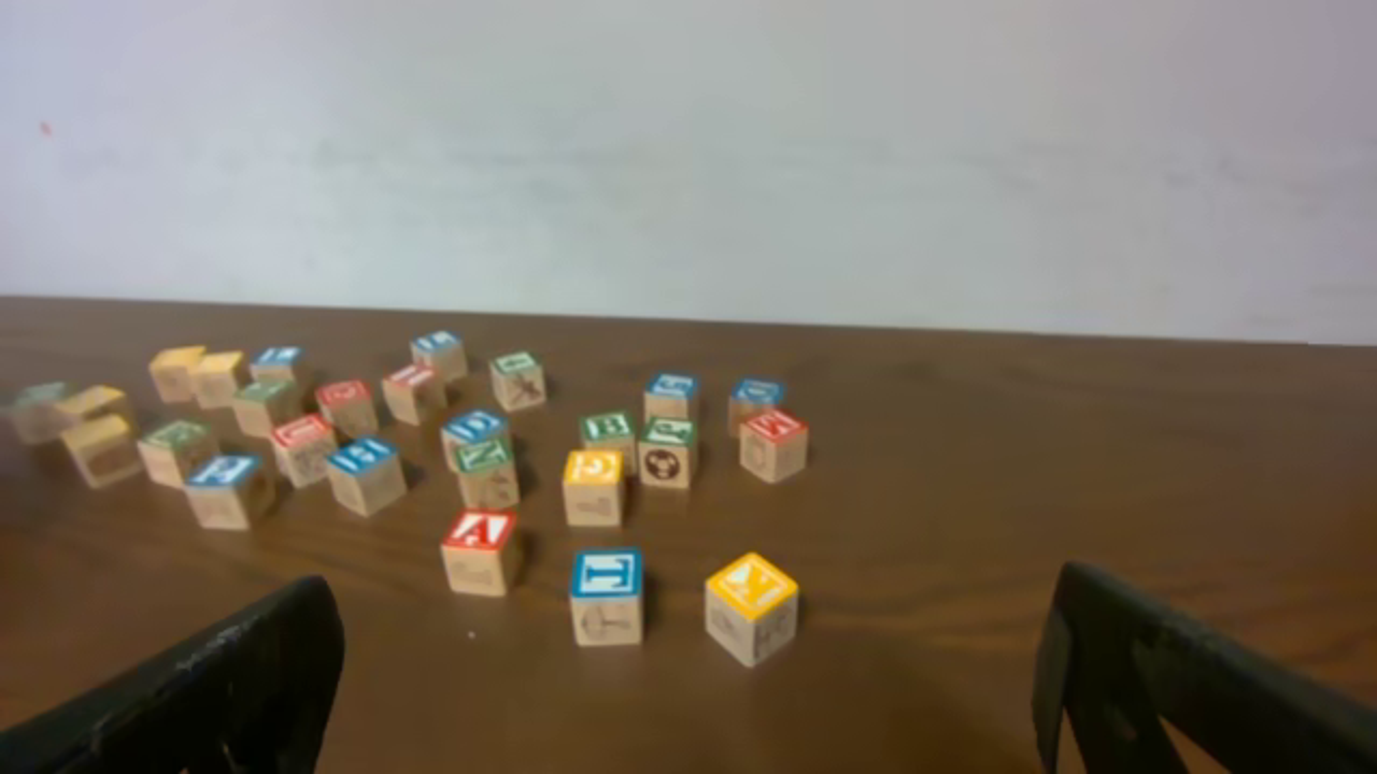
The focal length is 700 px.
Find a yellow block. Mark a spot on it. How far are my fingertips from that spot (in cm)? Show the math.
Where the fingertips would meet: pixel (680, 640), depth ≈ 9.5 cm
Yellow block: pixel (754, 583), depth ≈ 30.7 cm
Ahead = object depth − fingertip depth = 30.7 − 9.5 = 21.2 cm
Right of the fingertips ≈ 3.2 cm
Down from the fingertips ≈ 5.3 cm
Straight-line distance = √(ahead² + right² + down²) = √(21.2² + 3.2² + 5.3²) = 22.1 cm
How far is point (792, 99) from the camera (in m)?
0.541
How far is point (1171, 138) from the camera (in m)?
0.522
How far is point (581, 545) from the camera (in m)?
0.375
